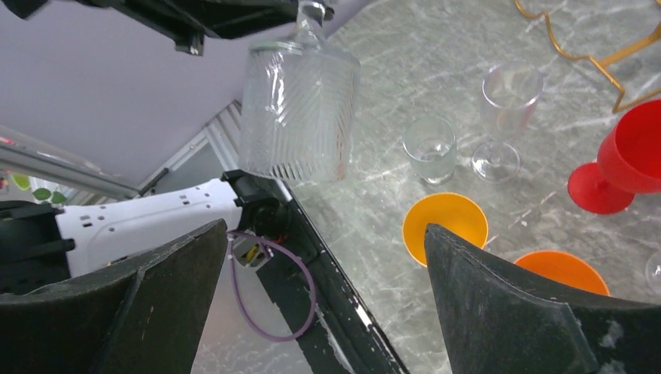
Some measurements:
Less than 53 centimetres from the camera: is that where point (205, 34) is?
yes
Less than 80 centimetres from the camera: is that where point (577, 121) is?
yes
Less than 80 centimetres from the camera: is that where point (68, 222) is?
yes
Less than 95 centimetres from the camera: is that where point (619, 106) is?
yes
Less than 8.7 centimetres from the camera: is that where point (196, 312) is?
no
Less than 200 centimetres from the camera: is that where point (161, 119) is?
yes
